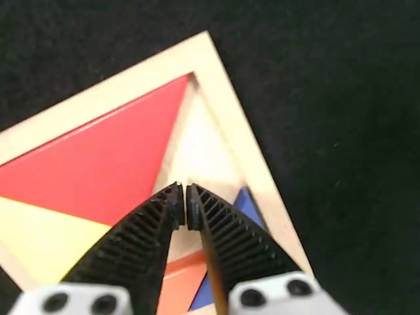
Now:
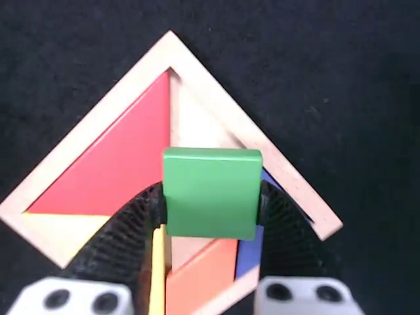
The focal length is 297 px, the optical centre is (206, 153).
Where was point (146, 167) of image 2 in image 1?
[129, 174]
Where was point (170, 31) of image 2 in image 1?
[205, 32]
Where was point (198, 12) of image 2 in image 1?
[243, 20]
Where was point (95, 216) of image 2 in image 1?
[51, 214]
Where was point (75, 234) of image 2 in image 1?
[20, 227]
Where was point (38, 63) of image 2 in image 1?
[32, 14]
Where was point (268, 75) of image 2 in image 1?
[294, 113]
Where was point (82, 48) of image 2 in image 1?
[93, 14]
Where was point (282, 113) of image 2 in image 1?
[294, 157]
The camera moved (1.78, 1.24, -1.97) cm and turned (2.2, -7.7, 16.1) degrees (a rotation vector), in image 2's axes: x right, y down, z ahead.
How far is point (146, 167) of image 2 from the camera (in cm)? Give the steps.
Match in image 1: (129, 174)
Lens distortion: small
Corrected for the turn = (129, 174) rotated by (-2.2, 7.7, -16.1) degrees = (180, 199)
Parallax in x = 180 - 146 = 34 px
Pixels from centre = 180 - 206 = -26 px
Depth = (focal length · move right - pixels from centre · move ahead) / parallax = (297 · 1.78 - (-26) · (-1.97)) / 34 = (528.66 - 51.22) / 34 = 477.44 / 34 = 14.0 cm
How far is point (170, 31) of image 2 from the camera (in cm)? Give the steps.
Match in image 1: (205, 32)
Lens distortion: small
Corrected for the turn = (205, 32) rotated by (-2.2, 7.7, -16.1) degrees = (213, 44)
Parallax in x = 213 - 170 = 43 px
Pixels from centre = 213 - 206 = 7 px
Depth = (focal length · move right - pixels from centre · move ahead) / parallax = (297 · 1.78 - 7 · (-1.97)) / 43 = (528.66 - (-13.79)) / 43 = 542.45 / 43 = 12.6 cm
